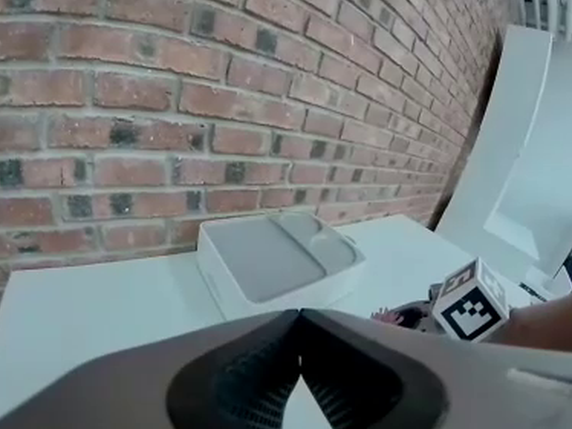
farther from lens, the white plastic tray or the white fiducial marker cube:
The white plastic tray
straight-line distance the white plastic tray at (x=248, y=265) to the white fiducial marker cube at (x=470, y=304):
287 millimetres
